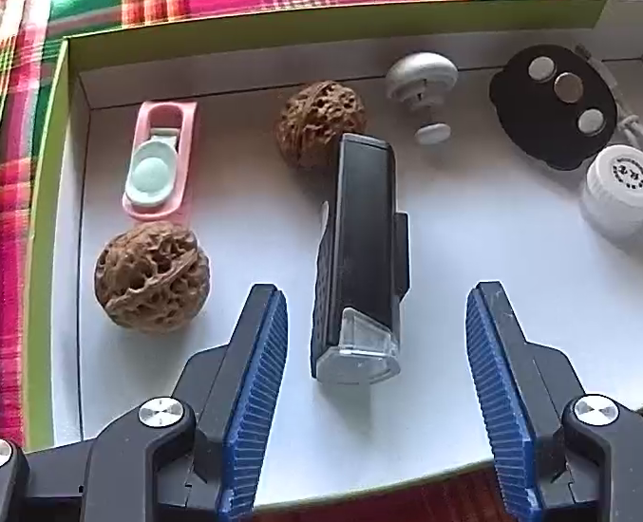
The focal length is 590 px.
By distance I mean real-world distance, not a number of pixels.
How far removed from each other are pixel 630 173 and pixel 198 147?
5.72 inches

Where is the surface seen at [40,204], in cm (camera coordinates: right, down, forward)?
(-7.5, -1.2, 14.3)

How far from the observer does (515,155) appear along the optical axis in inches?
7.76

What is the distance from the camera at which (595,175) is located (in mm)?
173

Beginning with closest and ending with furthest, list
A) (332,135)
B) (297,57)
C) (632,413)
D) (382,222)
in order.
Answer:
(632,413)
(382,222)
(332,135)
(297,57)

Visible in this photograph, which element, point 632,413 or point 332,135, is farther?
point 332,135

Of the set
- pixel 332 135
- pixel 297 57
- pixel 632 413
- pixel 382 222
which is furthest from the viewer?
pixel 297 57

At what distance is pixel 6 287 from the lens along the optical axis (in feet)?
0.555

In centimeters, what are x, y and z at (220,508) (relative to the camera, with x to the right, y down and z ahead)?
(-1.4, 3.4, 7.5)

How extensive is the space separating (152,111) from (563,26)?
0.517ft

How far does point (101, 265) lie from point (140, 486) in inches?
3.47

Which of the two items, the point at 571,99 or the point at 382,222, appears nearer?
the point at 382,222

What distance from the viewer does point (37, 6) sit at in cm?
23.4

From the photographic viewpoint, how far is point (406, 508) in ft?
0.469

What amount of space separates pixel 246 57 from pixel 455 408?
0.132 metres

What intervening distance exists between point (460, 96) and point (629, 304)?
0.098 m

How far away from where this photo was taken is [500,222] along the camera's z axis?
7.24 inches

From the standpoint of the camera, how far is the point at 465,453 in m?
0.149

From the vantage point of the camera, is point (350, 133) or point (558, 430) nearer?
point (558, 430)

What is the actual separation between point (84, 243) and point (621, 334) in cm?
17.0

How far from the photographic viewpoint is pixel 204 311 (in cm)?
16.6

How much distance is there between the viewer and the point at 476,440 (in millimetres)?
151

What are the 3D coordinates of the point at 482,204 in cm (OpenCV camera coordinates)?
(5.3, -1.8, 18.7)
